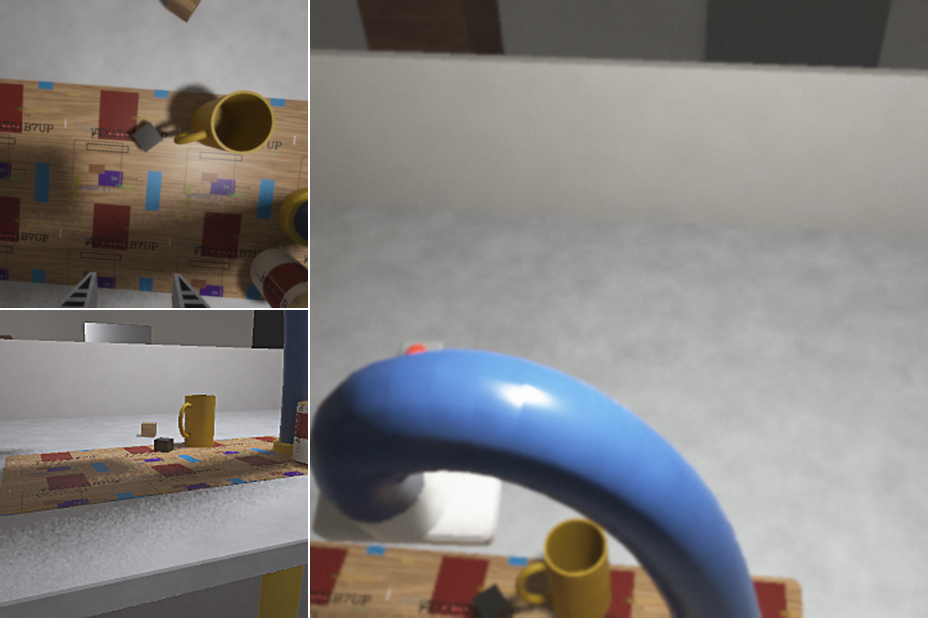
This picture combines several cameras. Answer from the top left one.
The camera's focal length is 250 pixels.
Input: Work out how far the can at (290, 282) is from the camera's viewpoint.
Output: Roughly 33.1 centimetres
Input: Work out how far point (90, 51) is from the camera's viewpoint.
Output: Roughly 37.4 centimetres
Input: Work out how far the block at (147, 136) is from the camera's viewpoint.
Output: Roughly 36.3 centimetres
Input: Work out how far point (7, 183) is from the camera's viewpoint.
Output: Roughly 38.5 centimetres
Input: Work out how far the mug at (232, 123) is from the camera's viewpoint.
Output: Roughly 38.9 centimetres
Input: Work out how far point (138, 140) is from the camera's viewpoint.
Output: Roughly 36.3 centimetres
